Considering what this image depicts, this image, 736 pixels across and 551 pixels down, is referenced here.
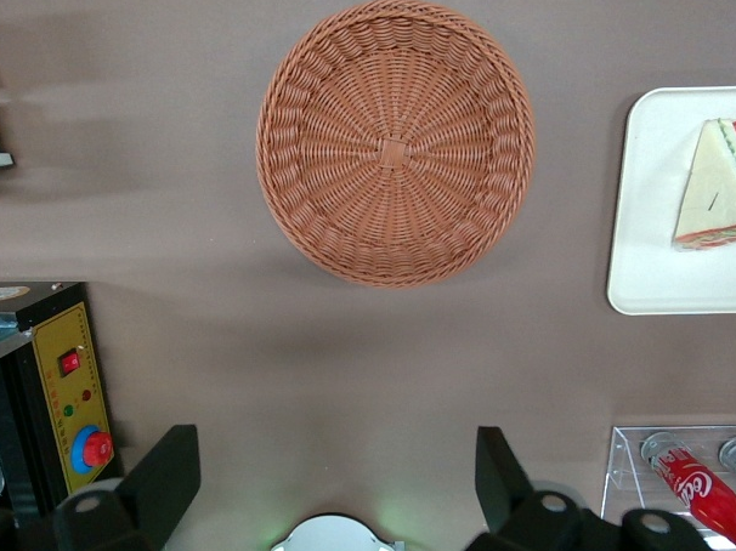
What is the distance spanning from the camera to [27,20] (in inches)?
20.82

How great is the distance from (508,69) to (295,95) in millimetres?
221

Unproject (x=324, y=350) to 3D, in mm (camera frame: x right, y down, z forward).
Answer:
(-57, 99, 621)

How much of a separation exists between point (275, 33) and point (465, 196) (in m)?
0.278

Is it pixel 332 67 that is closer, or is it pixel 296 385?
pixel 332 67

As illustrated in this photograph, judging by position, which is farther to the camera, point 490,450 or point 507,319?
point 507,319

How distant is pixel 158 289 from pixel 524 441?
1.746ft

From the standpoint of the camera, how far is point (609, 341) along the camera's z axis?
60.3 centimetres

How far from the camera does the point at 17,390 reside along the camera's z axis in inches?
19.83

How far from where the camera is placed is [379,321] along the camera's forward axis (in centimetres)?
60.7

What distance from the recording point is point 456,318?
60.3 centimetres

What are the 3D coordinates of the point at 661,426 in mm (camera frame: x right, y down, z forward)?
(403, 208, 633)

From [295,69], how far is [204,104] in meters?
0.129

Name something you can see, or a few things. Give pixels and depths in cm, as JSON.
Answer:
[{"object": "black control box", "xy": [56, 385], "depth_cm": 54.4}, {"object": "basket", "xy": [397, 141], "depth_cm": 53.1}, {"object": "sandwich", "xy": [713, 187], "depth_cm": 50.0}, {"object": "tray", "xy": [660, 253], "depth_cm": 56.8}]

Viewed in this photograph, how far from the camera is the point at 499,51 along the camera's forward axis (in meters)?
0.463

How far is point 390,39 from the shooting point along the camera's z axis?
0.494m

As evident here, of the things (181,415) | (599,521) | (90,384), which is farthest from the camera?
(181,415)

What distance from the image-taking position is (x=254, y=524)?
27.61 inches
